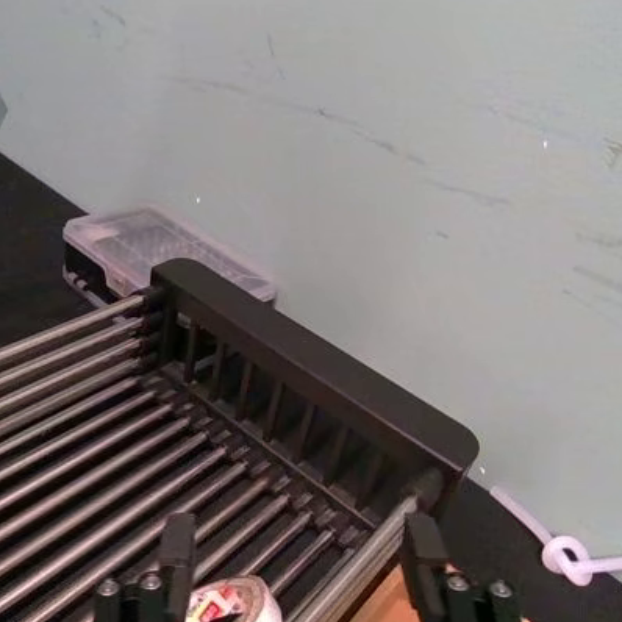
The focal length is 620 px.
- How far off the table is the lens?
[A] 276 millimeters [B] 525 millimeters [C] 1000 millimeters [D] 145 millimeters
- [A]
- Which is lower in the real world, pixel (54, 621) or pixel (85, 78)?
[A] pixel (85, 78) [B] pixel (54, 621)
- [B]
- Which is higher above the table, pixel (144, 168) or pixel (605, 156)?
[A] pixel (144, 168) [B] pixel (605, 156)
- [B]
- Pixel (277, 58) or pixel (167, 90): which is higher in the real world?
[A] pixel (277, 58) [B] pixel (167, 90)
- [A]
